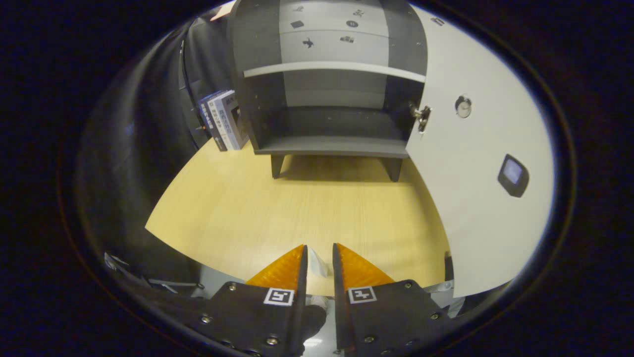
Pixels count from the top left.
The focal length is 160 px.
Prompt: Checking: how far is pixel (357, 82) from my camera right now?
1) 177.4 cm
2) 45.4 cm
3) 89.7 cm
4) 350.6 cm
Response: 2) 45.4 cm

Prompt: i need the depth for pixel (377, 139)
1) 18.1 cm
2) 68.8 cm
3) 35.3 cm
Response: 3) 35.3 cm

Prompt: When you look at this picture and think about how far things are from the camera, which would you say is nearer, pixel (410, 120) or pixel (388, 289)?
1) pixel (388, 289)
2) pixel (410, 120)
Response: 1) pixel (388, 289)

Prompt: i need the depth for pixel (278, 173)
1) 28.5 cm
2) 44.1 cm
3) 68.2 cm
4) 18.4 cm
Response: 2) 44.1 cm

